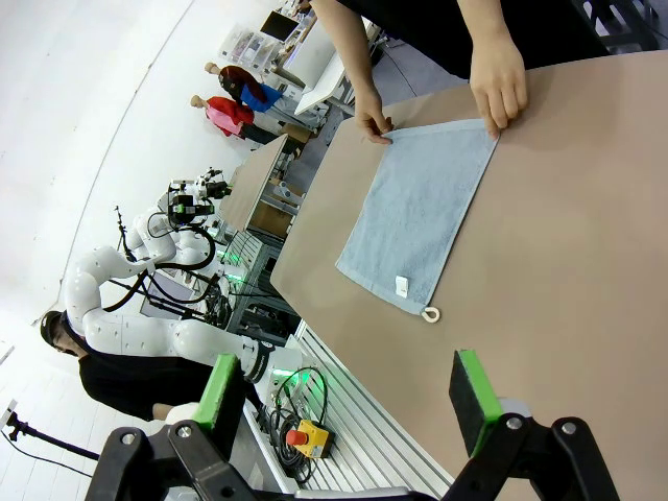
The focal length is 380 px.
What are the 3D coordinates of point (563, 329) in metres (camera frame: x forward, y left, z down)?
(0.351, -0.245, 0.077)

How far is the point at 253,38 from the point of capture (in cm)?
454.5

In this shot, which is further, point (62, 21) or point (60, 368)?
point (62, 21)

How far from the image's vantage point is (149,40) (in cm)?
410.6

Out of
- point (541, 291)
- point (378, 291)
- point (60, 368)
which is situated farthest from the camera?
point (60, 368)

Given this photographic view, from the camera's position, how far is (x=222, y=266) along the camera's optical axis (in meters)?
2.139

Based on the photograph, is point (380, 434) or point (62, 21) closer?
point (380, 434)

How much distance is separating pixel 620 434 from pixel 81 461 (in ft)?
11.293

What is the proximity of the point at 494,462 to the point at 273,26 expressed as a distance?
459.6cm

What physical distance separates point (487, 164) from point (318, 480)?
791 mm

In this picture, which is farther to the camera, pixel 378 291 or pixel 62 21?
pixel 62 21

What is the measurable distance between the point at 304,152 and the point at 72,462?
4849 mm

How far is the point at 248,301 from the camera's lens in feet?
6.811

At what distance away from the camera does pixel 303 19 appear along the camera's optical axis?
384.0cm

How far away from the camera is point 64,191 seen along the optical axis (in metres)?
4.093

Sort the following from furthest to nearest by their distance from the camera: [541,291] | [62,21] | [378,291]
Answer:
[62,21], [378,291], [541,291]

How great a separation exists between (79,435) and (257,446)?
264.3 cm

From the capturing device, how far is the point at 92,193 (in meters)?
4.291

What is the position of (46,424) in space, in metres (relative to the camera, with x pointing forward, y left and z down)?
(2.325, 2.455, 1.425)

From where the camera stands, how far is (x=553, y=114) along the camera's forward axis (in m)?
0.456

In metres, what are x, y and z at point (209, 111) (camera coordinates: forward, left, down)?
(4.635, 1.677, -1.952)

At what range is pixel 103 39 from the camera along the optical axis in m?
3.804

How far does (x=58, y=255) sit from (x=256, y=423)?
4733mm
